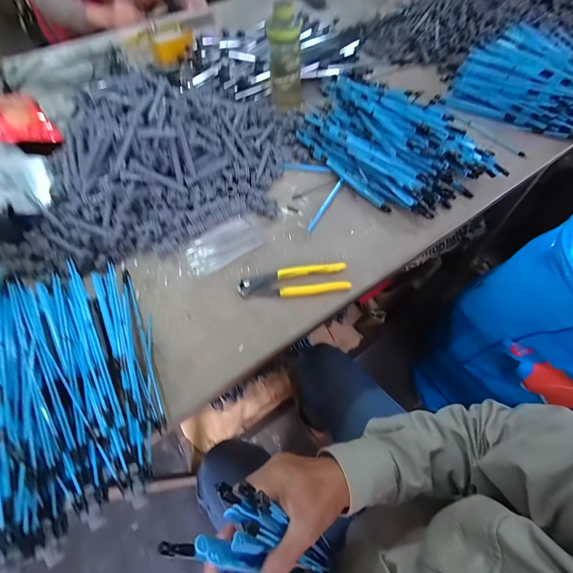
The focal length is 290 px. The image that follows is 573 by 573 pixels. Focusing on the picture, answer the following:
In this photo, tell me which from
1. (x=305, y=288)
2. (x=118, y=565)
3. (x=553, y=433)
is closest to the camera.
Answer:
(x=553, y=433)

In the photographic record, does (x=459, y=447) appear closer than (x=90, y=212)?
Yes

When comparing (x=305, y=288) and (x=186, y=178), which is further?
(x=186, y=178)

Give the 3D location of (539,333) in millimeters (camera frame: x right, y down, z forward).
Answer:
(461, 85, 531)

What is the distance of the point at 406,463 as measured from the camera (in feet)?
1.019

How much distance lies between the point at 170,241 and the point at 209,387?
246 millimetres

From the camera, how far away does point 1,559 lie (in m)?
0.226

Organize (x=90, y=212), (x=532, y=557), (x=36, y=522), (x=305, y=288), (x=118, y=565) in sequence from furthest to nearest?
(x=118, y=565) → (x=90, y=212) → (x=305, y=288) → (x=36, y=522) → (x=532, y=557)

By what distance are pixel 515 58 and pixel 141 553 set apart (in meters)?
1.558

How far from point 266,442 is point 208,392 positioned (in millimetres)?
750

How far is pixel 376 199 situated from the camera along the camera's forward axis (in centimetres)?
52.4

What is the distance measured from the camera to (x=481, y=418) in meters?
0.334

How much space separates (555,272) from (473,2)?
760mm

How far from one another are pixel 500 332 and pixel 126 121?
0.814 metres

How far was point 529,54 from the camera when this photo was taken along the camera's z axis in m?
0.589

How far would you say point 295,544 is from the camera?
0.831 feet

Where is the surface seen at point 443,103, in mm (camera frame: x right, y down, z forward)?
(364, -424, 677)

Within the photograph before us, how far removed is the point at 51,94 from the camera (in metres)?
0.792

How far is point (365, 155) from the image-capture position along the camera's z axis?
525mm

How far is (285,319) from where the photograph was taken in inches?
16.60

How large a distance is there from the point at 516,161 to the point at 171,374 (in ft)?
2.390

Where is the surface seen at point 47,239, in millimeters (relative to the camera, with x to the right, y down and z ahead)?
(-391, -77, 488)

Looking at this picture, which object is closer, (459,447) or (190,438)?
(459,447)
